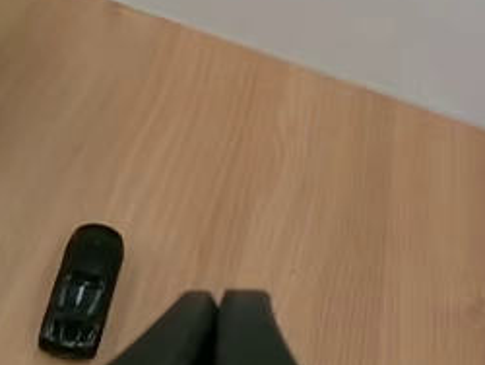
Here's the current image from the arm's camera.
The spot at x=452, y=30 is 7.1 centimeters above the table.
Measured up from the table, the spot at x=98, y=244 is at 1.9 centimeters.
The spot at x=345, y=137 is 0.0 centimeters above the table.
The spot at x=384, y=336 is 0.0 centimeters above the table.
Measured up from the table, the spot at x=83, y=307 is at 1.7 centimeters.
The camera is 33.4 centimeters above the table.
